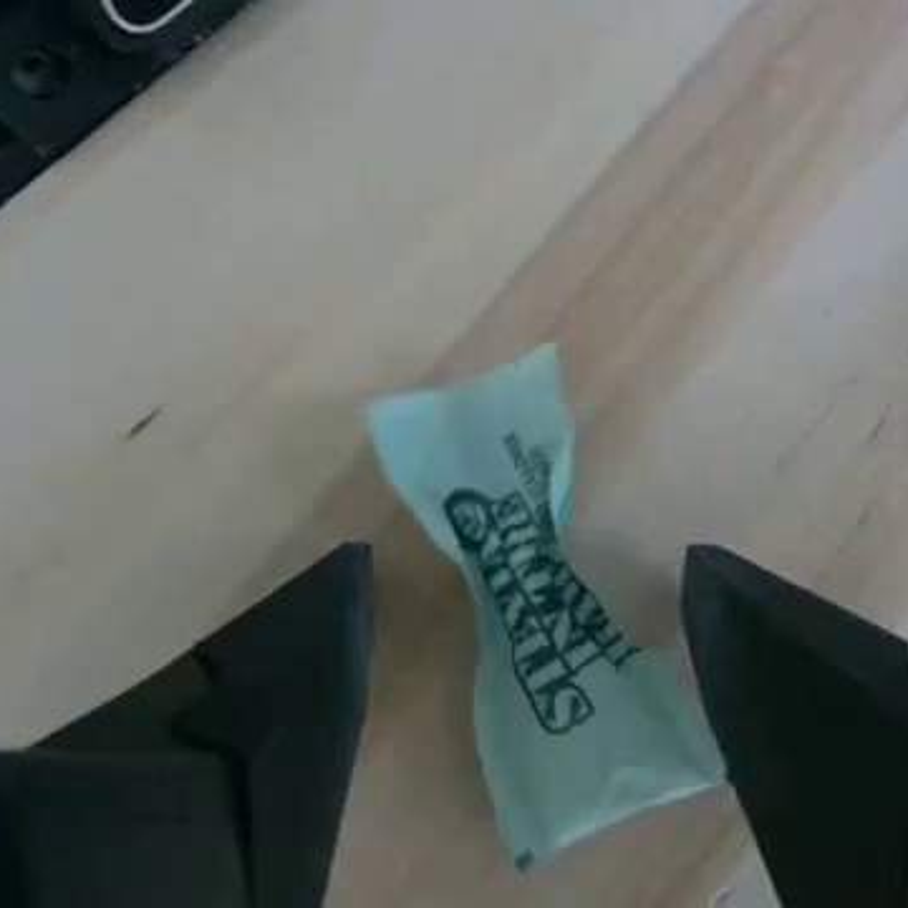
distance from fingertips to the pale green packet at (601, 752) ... 22mm
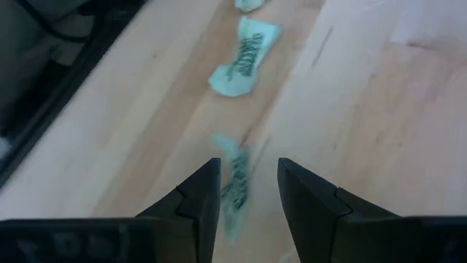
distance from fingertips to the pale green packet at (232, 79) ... 62mm
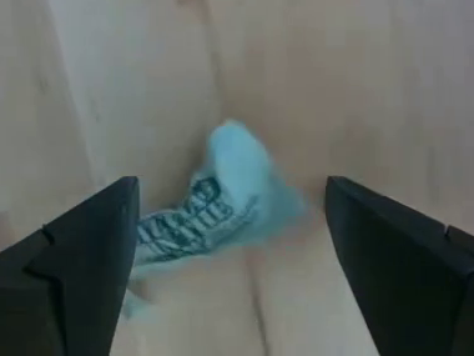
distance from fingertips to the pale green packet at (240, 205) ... 3mm
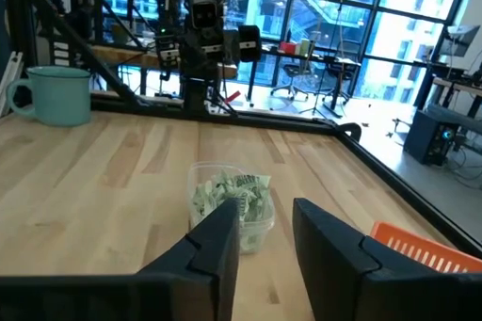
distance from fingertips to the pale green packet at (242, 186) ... 269mm
